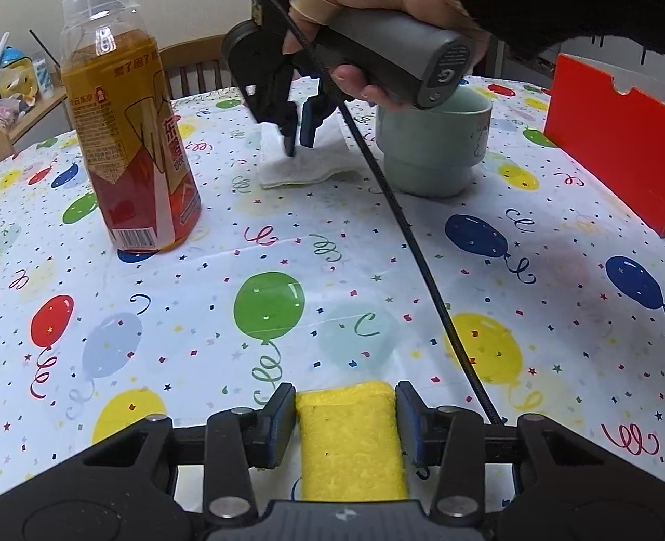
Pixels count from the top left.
| depth reading for the tall tea bottle at pixel 132,144 | 19.5 cm |
| the spot at 393,446 range from camera | 11.6 cm |
| the yellow sponge at pixel 350,452 distance from lens | 11.6 cm |
| est. distance the yellow sponge at pixel 350,452 to the white paper napkin at pixel 311,163 | 24.8 cm |
| the pale green mug at pixel 434,150 → the tall tea bottle at pixel 132,144 length | 18.7 cm |
